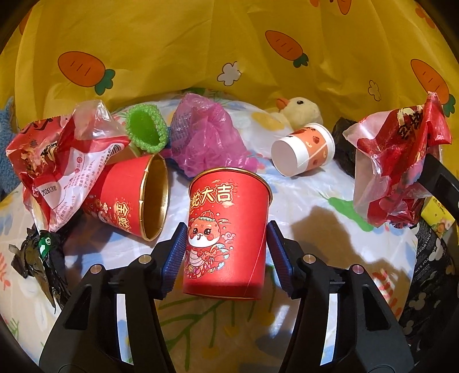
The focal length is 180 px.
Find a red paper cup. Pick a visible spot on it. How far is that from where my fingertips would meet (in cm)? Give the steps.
Where the fingertips would meet: pixel (226, 228), depth ≈ 13.1 cm
Red paper cup: pixel (225, 254), depth ≈ 9.3 cm
Forward = object depth − fingertip depth = 9.3 − 13.1 = -3.8 cm
Right of the fingertips ≈ -0.1 cm
Down from the fingertips ≈ 0.6 cm
Total distance = √(forward² + right² + down²) = √((-3.8)² + (-0.1)² + 0.6²) = 3.8 cm
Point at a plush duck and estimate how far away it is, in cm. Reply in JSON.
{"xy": [297, 112], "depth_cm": 41.8}
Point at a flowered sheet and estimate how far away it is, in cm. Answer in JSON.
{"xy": [233, 324], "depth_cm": 9.9}
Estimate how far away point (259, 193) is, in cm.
11.9
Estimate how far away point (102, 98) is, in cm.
29.4
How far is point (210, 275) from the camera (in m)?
0.088
